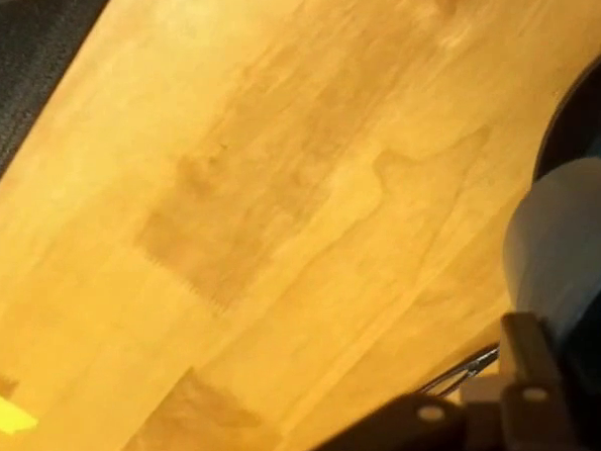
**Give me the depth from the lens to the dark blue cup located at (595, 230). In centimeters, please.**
approx. 16.2 cm

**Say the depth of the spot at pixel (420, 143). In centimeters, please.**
approx. 39.6 cm

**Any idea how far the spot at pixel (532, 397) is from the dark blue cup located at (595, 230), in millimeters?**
approx. 57 mm

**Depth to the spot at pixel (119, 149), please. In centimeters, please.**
approx. 42.8 cm

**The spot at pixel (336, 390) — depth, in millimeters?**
approx. 460 mm

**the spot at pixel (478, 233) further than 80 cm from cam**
no

